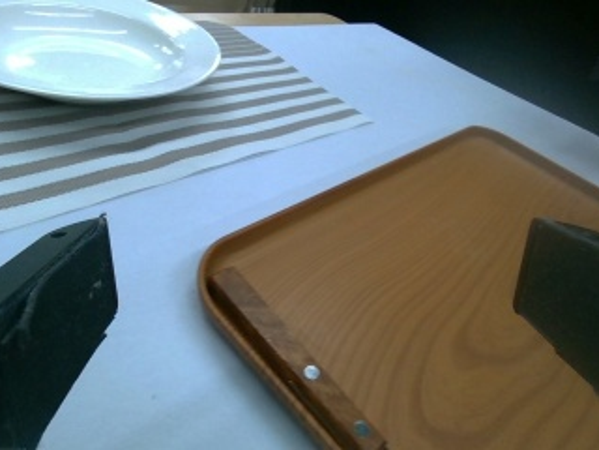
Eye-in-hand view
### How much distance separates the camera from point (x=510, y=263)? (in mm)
284 mm.

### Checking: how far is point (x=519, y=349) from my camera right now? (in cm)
22.6 cm.

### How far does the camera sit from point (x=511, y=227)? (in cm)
31.8 cm.

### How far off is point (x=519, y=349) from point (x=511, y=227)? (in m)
0.121 m.

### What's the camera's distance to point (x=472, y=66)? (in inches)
27.9 in.

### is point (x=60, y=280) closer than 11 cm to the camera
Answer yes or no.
Yes.

